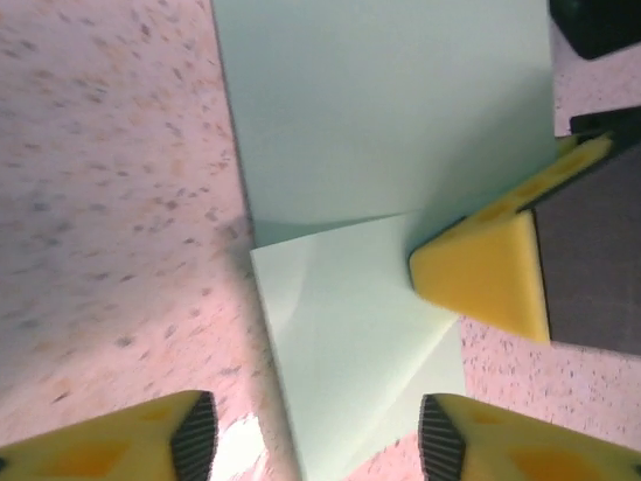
Distance of the spot at pixel (179, 32) from the lens? No need to be exact.

About 135 millimetres.

I need to know which is nearer the camera, the spot at pixel (541, 291) or the spot at pixel (608, 406).

The spot at pixel (541, 291).

Quick one: the spot at pixel (634, 272) or the spot at pixel (363, 181), which is farther out from the camera?

The spot at pixel (363, 181).

The spot at pixel (234, 235) — depth? No need to be exact.

About 144 millimetres.

Less than 60 millimetres between the lens and the spot at pixel (527, 236)? (yes/no)

No.

Please estimate how far the spot at pixel (634, 272) lies from the spot at pixel (179, 32). No need to be exact.

About 140 millimetres.

